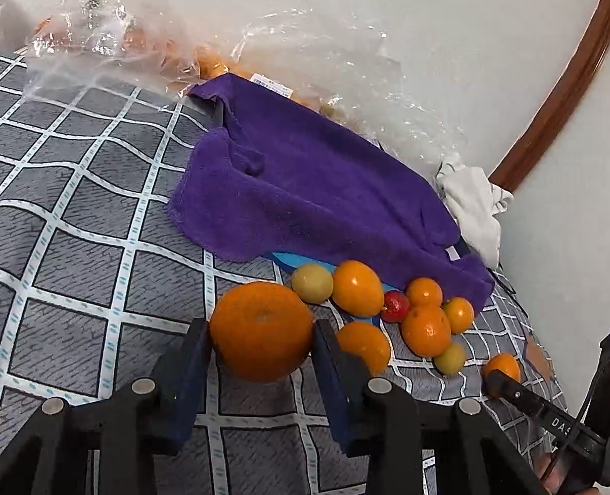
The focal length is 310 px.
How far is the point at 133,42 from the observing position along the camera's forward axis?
220 mm

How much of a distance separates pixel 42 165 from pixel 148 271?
95 mm

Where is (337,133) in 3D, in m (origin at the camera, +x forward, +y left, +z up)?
(0.368, -0.044, 0.141)

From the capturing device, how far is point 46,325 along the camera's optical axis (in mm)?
85

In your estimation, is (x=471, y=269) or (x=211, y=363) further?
(x=471, y=269)

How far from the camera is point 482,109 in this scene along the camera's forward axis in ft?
1.870

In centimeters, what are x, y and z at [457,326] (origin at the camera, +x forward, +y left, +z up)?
(25.7, -14.3, -7.2)

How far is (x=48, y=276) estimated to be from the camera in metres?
0.096

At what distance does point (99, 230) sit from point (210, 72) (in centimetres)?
31.4

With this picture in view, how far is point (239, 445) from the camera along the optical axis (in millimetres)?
101

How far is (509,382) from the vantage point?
212 mm

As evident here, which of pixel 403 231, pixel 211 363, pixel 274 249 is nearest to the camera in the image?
pixel 211 363

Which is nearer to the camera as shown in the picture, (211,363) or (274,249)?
(211,363)

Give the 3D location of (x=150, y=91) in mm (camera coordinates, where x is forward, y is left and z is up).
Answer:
(236, 139, 148)

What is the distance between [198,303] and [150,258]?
0.032 metres

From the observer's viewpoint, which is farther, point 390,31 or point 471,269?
point 390,31

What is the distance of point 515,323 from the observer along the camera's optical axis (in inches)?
15.88

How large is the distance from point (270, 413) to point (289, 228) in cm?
10.5

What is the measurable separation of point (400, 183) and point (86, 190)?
393 millimetres

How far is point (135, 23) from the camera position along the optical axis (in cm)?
21.9

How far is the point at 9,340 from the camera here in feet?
0.231

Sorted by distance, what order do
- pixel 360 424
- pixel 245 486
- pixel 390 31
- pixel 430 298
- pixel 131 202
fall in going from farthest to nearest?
pixel 390 31
pixel 430 298
pixel 131 202
pixel 245 486
pixel 360 424

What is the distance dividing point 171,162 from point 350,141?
24.9 centimetres
